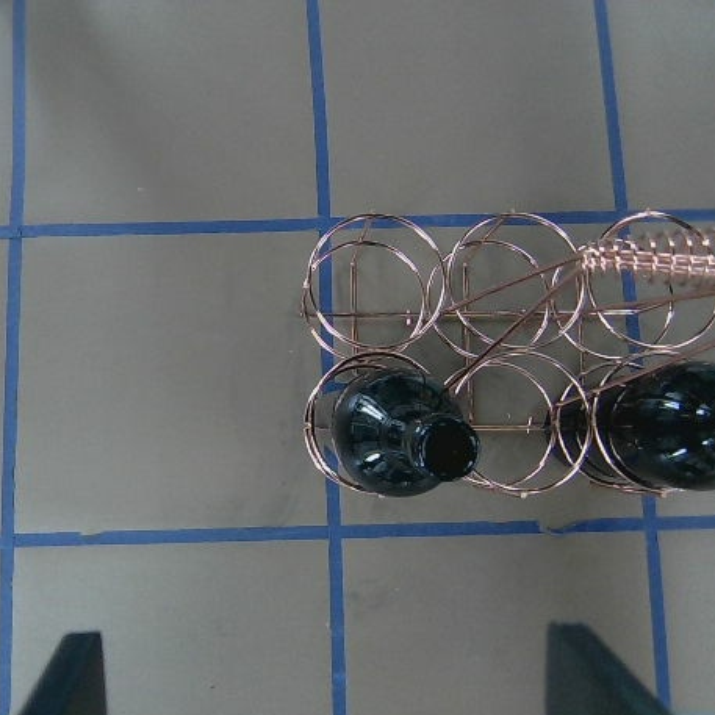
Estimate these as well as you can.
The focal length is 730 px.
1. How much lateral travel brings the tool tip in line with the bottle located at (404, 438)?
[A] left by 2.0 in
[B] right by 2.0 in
[B] right by 2.0 in
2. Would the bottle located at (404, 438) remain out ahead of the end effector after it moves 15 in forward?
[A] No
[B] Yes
[A] No
